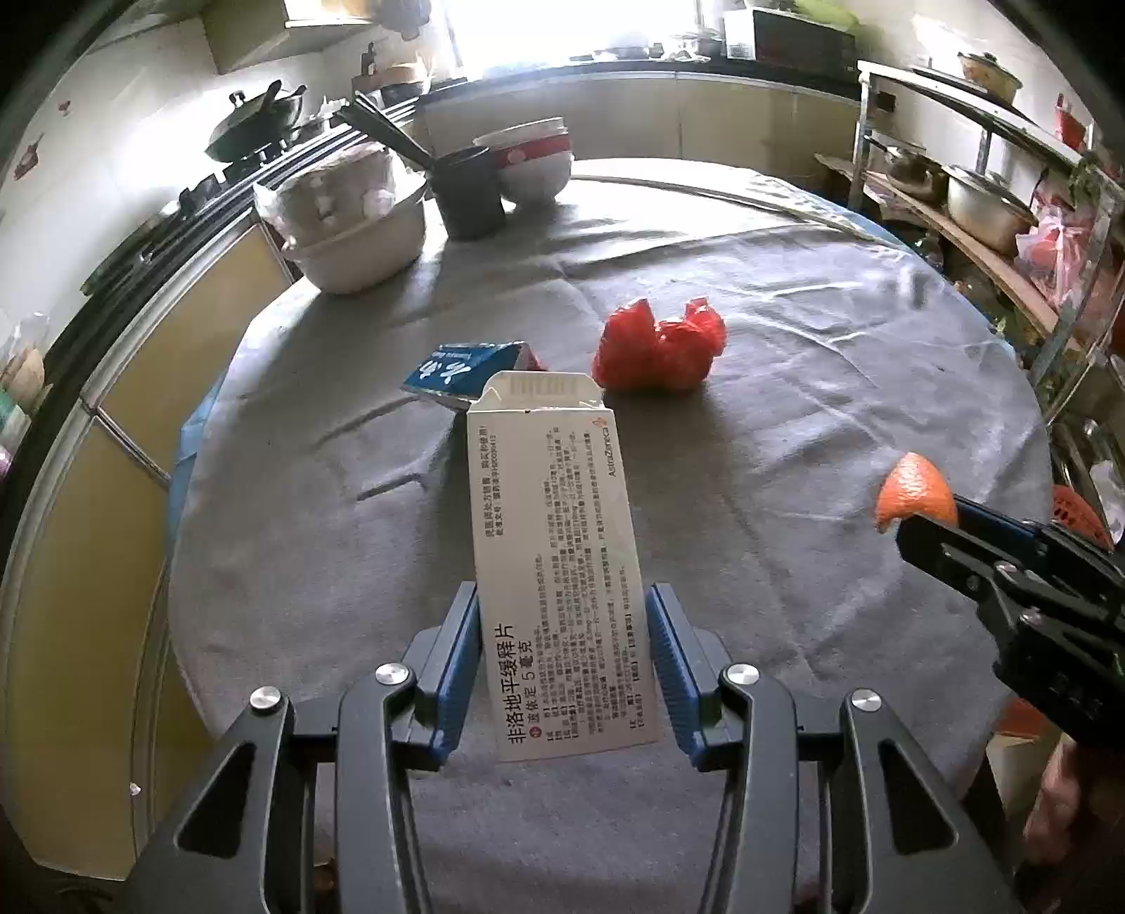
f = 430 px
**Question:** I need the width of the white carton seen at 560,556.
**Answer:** Measured across, the white carton seen at 560,556 comes to 4.6 centimeters.

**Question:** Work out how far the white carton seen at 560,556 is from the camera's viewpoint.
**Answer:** Judging by eye, the white carton seen at 560,556 is 11.7 centimeters from the camera.

